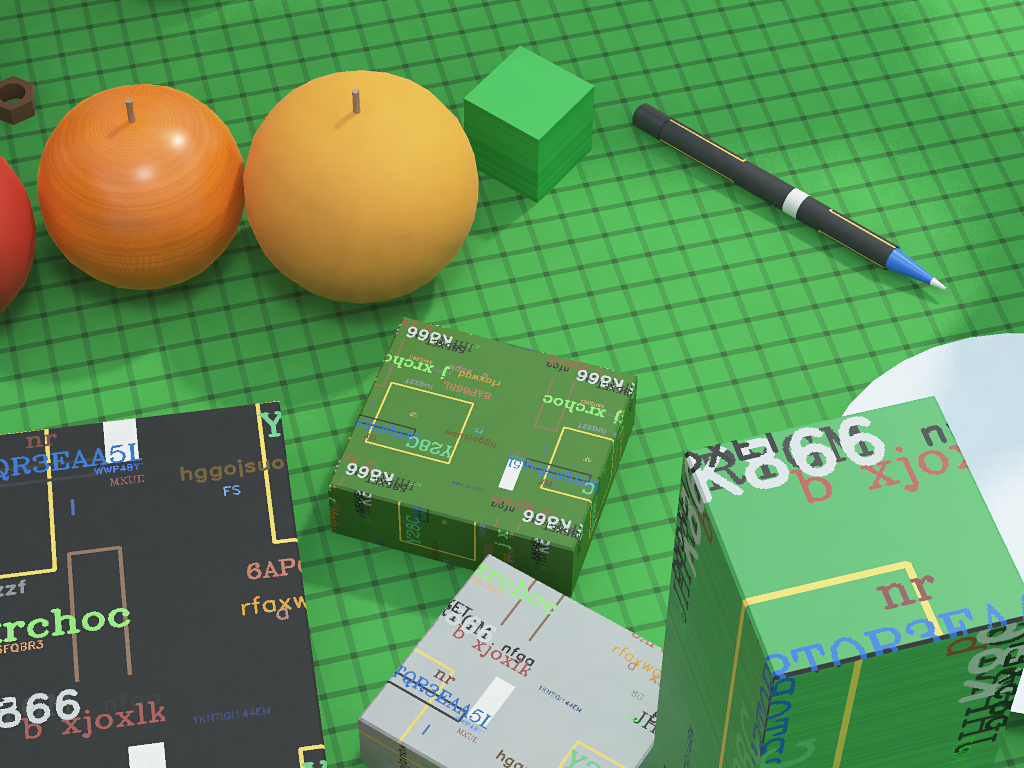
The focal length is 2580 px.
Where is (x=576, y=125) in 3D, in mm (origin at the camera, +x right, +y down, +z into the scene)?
(24, -97, 967)

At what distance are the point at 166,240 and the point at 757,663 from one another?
13.67 inches

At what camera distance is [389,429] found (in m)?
0.871

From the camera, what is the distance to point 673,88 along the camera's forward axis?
1.011m

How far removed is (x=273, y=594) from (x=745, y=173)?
25.9 centimetres

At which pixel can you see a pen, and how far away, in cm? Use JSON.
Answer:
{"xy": [779, 193], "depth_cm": 96.5}

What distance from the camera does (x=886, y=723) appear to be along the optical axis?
65.2cm

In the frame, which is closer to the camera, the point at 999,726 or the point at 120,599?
the point at 999,726

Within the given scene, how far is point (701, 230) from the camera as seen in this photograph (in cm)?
96.5

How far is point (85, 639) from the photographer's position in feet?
2.706

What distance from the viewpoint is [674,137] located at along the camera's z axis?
98.3 centimetres

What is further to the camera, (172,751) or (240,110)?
(240,110)

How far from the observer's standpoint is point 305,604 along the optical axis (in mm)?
834

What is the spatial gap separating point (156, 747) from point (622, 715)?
145 mm

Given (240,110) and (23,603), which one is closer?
(23,603)

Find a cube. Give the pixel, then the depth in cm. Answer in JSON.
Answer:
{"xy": [529, 123], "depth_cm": 95.1}

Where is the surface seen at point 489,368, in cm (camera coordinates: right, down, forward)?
(-0.8, -0.5, 88.8)

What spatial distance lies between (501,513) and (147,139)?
0.605ft

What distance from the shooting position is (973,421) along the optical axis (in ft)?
2.960
